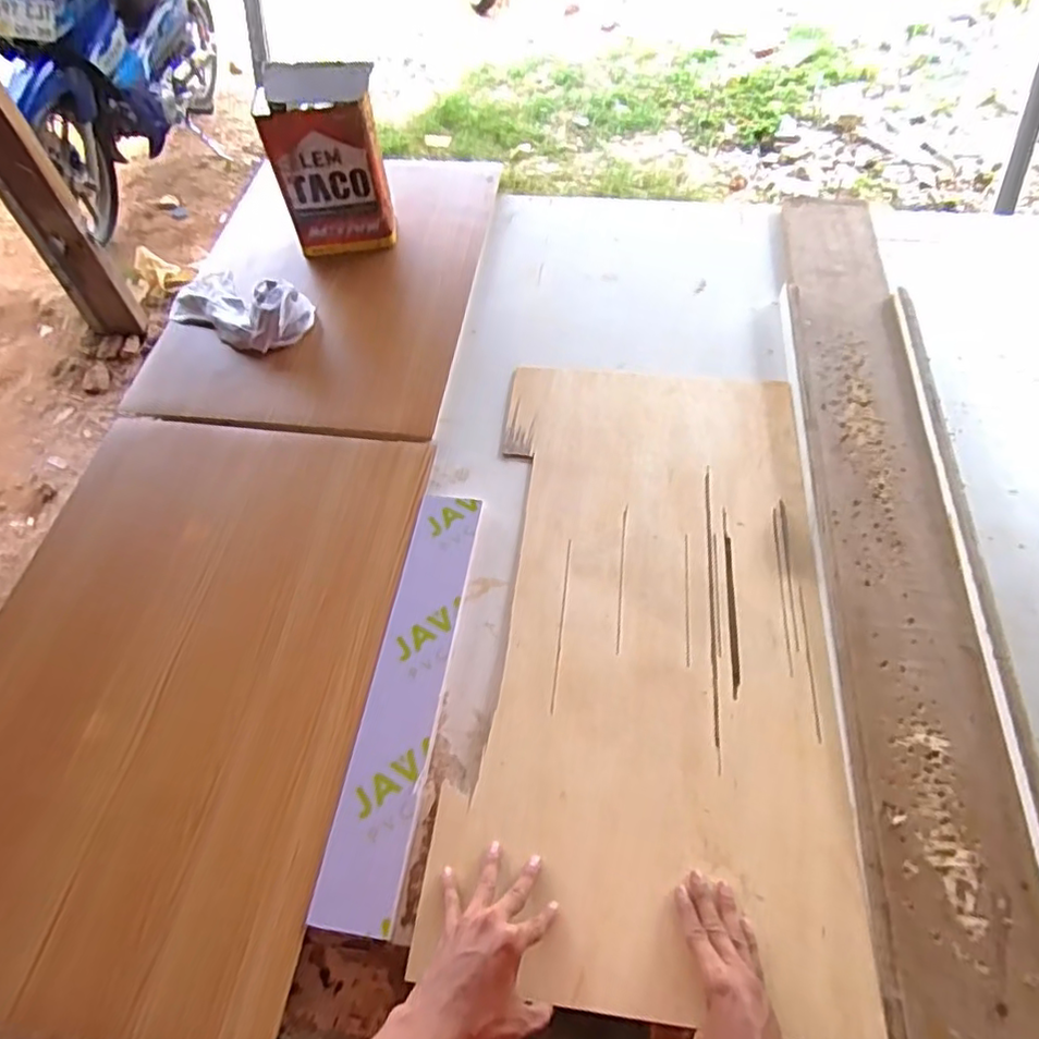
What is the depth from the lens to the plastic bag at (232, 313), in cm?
107.2
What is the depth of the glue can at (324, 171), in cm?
109.2
